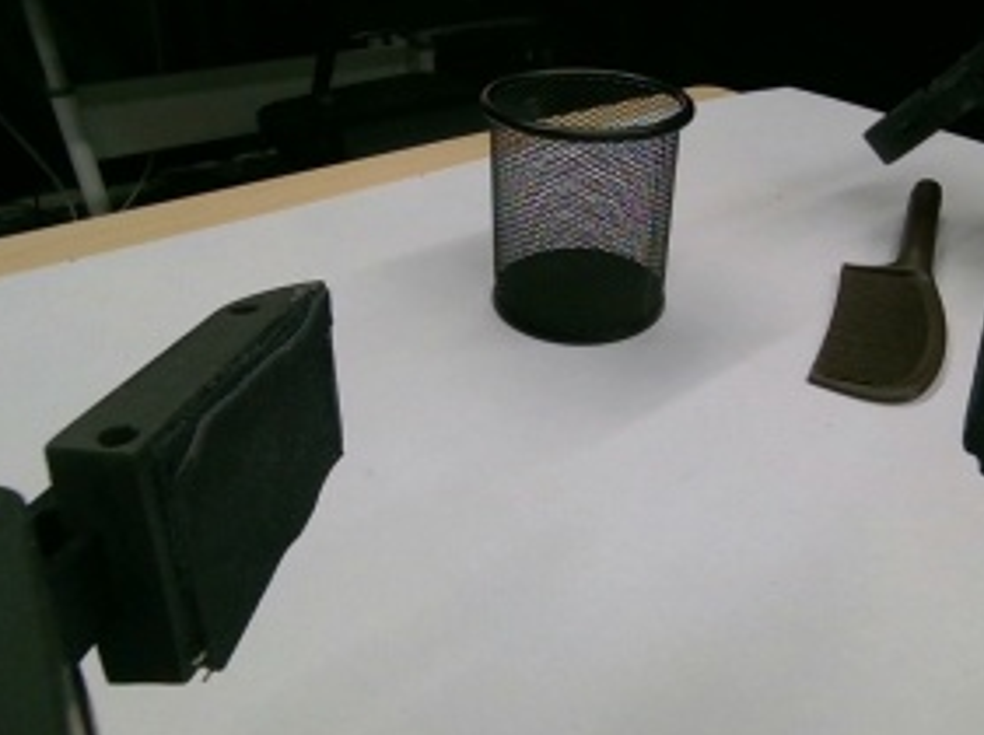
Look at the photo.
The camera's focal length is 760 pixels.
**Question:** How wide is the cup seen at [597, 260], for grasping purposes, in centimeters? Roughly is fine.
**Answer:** Around 7 centimeters

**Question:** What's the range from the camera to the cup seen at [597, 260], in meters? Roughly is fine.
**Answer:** Around 0.32 meters

